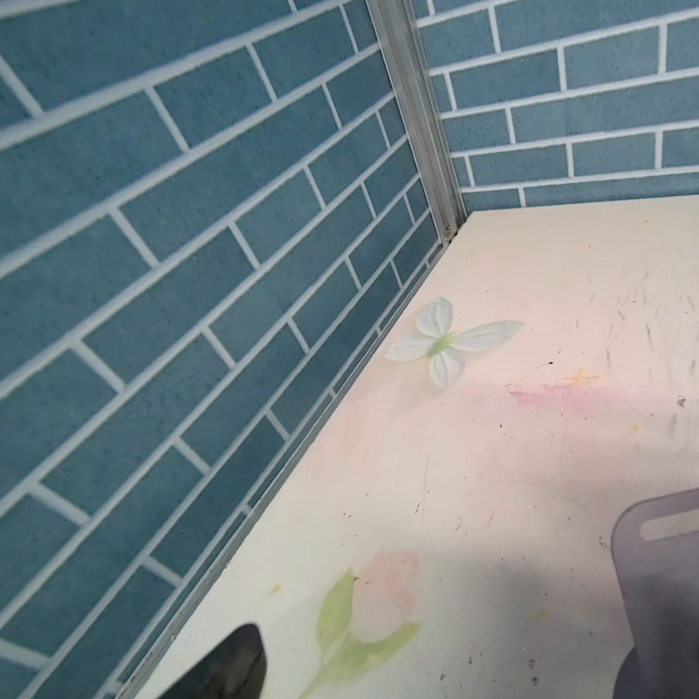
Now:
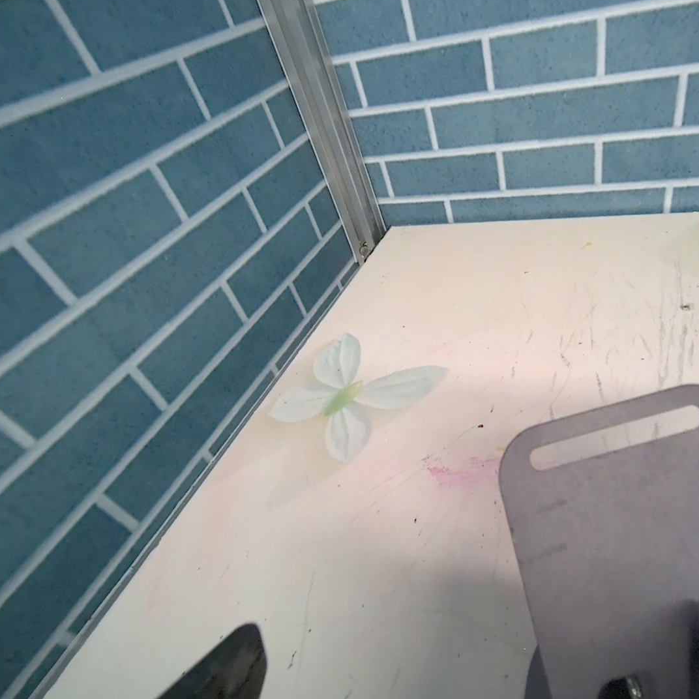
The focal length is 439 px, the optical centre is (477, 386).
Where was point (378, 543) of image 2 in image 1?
[474, 440]
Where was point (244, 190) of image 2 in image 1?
[362, 184]
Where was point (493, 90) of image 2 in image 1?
[565, 91]
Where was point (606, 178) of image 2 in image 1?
[666, 163]
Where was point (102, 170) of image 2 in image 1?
[277, 171]
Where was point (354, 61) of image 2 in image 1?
[447, 72]
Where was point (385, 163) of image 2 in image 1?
[469, 157]
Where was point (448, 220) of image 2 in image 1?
[521, 204]
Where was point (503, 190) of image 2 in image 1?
[571, 177]
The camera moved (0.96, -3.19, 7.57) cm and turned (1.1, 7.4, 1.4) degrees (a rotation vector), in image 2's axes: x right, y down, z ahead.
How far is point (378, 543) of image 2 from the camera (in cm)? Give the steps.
Match in image 1: (474, 440)
Lens distortion: small, but non-square pixels can throw off triangulation
Estimated depth ≈ 21.9 cm
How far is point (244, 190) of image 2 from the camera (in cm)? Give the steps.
Match in image 1: (362, 184)
Lens distortion: small, but non-square pixels can throw off triangulation
Estimated depth ≈ 35.9 cm
